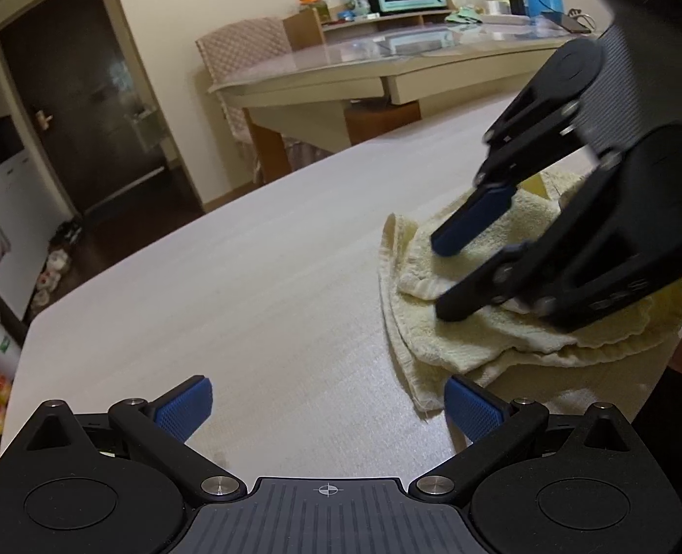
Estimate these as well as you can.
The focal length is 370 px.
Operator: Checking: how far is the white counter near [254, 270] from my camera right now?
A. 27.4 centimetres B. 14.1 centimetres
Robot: A. 27.4 centimetres
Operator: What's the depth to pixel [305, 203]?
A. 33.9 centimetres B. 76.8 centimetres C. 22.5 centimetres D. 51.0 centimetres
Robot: A. 33.9 centimetres
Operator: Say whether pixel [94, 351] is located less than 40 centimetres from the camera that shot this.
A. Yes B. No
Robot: A. Yes
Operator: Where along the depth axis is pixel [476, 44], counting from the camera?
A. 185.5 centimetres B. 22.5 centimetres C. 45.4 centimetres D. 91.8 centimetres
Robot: C. 45.4 centimetres
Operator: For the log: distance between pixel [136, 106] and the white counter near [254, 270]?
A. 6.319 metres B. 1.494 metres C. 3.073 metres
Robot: C. 3.073 metres
